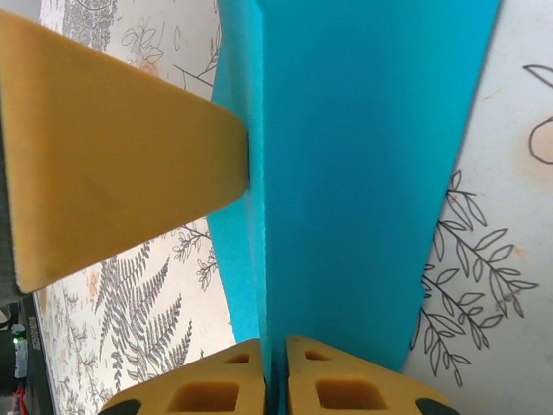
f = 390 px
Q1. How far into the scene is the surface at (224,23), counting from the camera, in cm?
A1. 13.4 cm

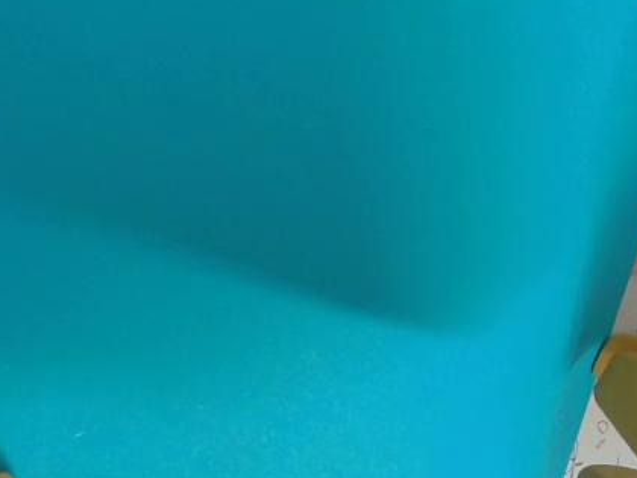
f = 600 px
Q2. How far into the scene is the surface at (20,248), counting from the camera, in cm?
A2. 8.2 cm

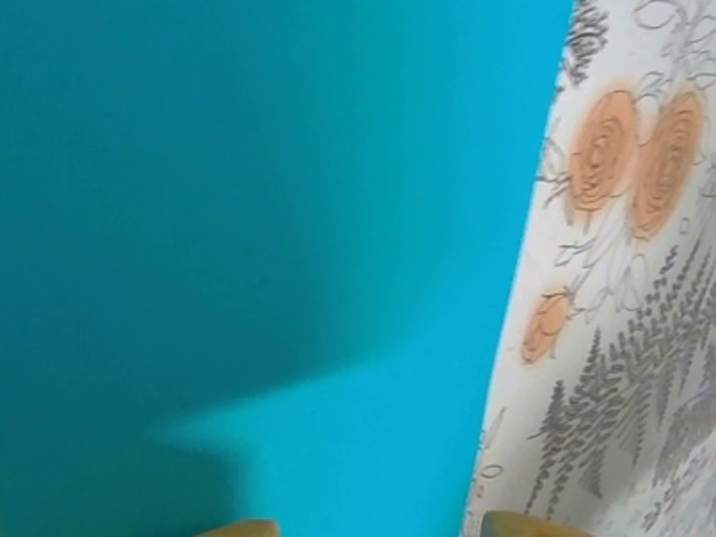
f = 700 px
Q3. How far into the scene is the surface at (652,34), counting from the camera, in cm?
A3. 14.5 cm

